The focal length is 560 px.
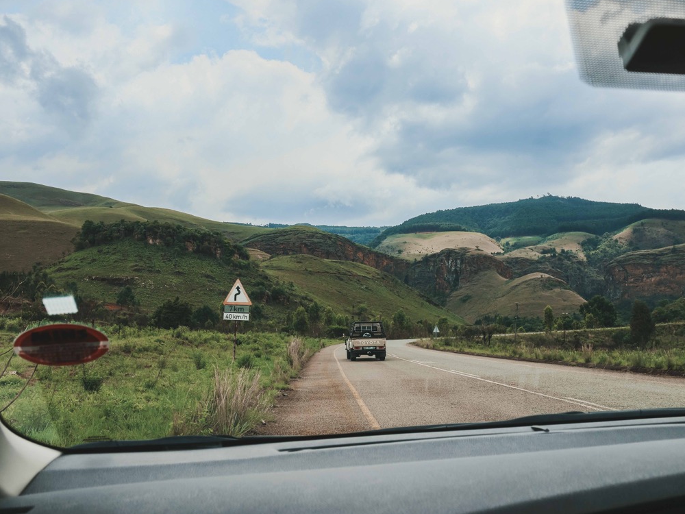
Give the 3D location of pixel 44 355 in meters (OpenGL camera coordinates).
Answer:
(-1.13, -0.37, -2.18)

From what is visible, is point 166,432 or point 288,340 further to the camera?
point 288,340

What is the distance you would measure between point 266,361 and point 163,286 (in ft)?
34.7

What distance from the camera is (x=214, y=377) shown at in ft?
17.5

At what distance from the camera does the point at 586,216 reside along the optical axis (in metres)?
7.36

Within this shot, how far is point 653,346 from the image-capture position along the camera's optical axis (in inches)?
313

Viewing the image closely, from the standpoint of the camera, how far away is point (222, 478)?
1.98 meters

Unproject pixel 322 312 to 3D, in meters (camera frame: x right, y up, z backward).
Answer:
(-0.76, -2.20, -22.25)

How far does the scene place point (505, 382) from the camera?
1222 cm

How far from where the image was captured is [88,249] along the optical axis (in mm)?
3723

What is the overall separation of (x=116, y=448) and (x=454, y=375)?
42.4ft

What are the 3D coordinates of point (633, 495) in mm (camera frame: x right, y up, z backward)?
(969, -796, -1805)

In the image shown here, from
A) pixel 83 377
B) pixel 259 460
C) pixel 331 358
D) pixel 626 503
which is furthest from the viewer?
pixel 331 358

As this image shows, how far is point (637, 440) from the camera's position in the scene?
251 centimetres

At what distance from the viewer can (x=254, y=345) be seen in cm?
1666

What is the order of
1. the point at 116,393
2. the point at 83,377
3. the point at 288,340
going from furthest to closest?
the point at 288,340 → the point at 116,393 → the point at 83,377

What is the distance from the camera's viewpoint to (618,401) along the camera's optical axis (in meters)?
8.10

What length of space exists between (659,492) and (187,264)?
5811mm

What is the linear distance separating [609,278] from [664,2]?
12.5 feet

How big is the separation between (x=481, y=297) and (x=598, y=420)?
11.4 feet

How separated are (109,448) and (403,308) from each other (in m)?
40.9

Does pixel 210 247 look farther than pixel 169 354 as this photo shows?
Yes

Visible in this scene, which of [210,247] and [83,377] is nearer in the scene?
[83,377]
